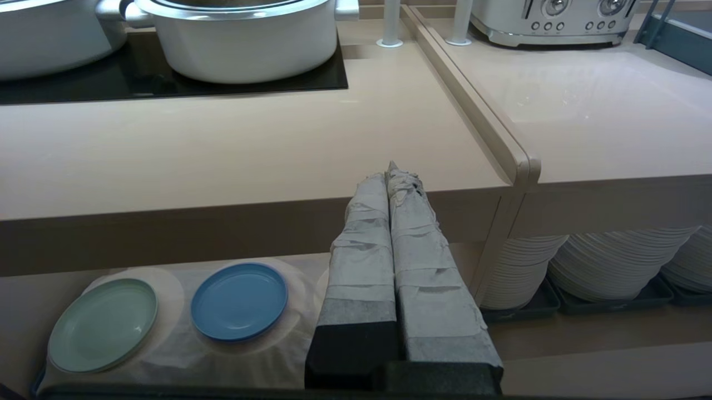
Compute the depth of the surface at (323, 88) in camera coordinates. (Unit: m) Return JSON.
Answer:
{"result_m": 0.575}
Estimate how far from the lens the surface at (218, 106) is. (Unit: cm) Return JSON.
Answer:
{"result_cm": 53.2}
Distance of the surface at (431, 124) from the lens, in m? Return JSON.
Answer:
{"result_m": 0.493}
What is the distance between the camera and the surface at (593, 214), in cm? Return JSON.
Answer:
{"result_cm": 43.8}
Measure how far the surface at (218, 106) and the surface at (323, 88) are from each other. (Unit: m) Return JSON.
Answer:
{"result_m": 0.164}
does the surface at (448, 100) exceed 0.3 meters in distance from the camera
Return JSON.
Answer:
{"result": true}
